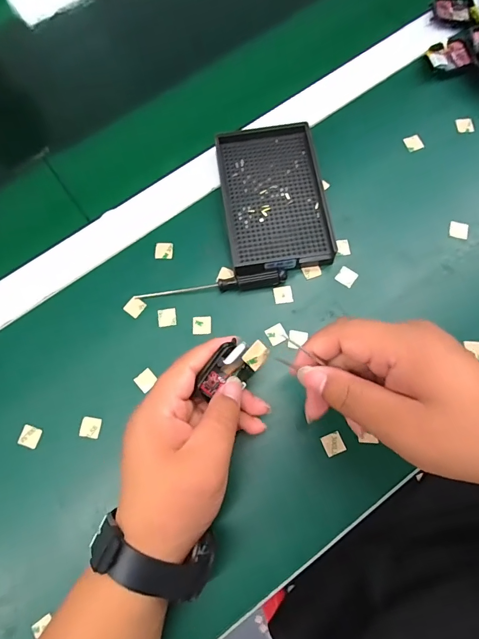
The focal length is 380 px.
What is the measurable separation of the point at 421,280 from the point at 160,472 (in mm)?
266

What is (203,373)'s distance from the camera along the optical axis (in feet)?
0.837

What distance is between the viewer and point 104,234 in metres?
0.356

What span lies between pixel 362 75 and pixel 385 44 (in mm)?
57

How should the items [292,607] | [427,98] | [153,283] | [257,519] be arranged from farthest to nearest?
[292,607] > [427,98] > [153,283] > [257,519]

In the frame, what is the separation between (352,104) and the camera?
39.0cm

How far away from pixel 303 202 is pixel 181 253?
0.121 metres

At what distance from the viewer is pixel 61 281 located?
0.346 meters

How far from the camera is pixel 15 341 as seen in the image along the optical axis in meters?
0.332

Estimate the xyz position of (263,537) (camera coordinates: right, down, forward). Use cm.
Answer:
(1.9, 17.5, 30.5)

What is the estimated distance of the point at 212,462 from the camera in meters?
0.231

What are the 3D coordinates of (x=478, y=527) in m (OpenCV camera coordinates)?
(0.216, 0.188, 0.344)

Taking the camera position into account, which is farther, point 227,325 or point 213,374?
point 227,325

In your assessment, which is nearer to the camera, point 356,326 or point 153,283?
point 356,326

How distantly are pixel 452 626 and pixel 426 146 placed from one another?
1.368 feet

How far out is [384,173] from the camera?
0.368 metres

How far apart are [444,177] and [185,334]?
285 mm

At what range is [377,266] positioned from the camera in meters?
0.339

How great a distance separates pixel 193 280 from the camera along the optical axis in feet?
1.138

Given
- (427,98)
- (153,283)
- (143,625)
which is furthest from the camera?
(427,98)

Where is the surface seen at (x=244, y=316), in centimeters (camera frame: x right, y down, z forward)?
(0.5, -0.3, 33.0)

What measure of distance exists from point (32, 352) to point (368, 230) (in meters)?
0.317

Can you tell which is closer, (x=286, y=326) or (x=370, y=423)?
(x=370, y=423)
